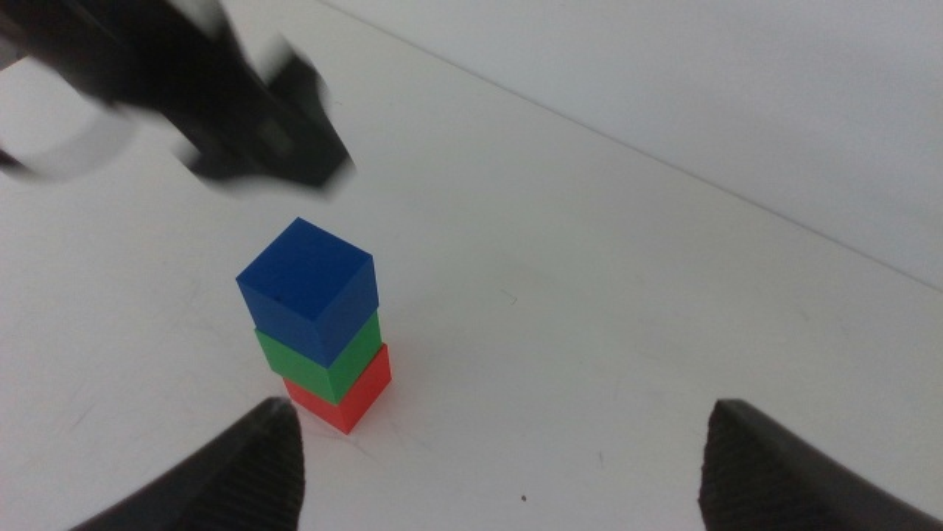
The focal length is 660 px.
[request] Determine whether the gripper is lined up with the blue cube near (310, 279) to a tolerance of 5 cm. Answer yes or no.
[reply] No.
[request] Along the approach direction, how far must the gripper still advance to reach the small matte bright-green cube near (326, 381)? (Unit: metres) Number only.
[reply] 0.24
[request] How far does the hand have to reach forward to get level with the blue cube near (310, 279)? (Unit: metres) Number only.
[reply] 0.22
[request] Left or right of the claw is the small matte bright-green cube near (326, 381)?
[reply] left
